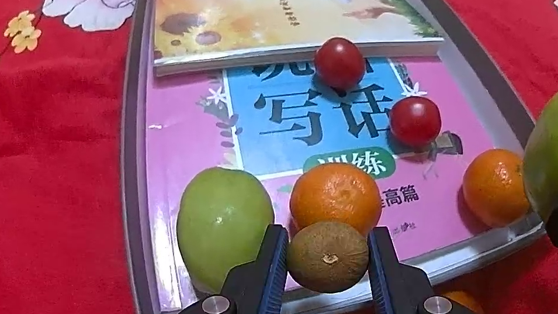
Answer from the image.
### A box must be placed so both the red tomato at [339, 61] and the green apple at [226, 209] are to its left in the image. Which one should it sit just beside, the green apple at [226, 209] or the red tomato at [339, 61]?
The red tomato

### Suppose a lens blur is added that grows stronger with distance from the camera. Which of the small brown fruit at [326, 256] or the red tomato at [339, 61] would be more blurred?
The red tomato

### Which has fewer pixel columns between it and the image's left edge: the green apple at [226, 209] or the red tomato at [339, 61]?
The green apple

